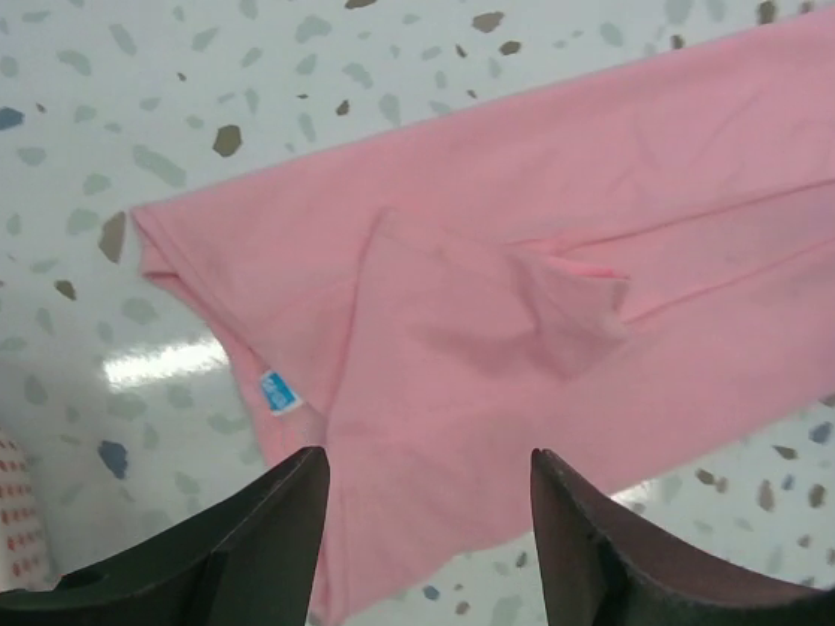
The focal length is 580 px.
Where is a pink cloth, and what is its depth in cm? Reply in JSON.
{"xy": [617, 268], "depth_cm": 36.3}
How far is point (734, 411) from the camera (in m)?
0.37
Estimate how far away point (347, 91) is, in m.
0.33
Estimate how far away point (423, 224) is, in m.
0.34
